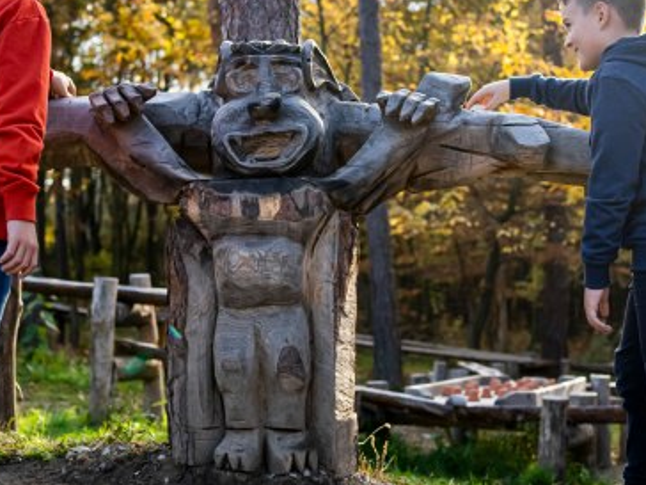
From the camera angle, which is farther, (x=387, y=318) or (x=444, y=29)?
(x=444, y=29)

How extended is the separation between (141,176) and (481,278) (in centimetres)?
1973

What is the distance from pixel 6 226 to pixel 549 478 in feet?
20.9

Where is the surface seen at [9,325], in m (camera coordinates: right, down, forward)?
(-1.84, 0.49, 6.81)

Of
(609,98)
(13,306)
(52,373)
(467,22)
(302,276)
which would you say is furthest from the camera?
(467,22)

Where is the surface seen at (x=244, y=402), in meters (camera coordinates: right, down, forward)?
(-0.32, 0.64, 4.68)

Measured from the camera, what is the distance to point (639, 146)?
3.88m

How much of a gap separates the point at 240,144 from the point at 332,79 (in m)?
0.58

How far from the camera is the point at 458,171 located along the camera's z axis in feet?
16.6

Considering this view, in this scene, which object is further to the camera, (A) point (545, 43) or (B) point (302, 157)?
(A) point (545, 43)

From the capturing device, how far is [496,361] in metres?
16.3

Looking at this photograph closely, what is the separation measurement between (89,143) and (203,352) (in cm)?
105

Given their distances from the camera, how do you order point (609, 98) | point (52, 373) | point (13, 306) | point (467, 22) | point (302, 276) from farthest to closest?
point (467, 22) → point (52, 373) → point (13, 306) → point (302, 276) → point (609, 98)

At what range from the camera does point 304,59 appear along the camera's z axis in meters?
4.97

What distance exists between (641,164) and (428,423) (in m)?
6.52

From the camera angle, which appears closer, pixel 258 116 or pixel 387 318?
pixel 258 116

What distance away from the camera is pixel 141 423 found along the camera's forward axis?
22.1 feet

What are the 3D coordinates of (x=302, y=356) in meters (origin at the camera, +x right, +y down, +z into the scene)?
(-0.08, 0.45, 4.65)

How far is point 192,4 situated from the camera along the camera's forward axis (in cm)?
2049

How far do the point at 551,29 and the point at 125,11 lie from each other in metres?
6.02

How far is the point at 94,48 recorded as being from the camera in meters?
18.6

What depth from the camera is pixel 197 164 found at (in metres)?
5.27

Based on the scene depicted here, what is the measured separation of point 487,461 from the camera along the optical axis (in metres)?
9.81
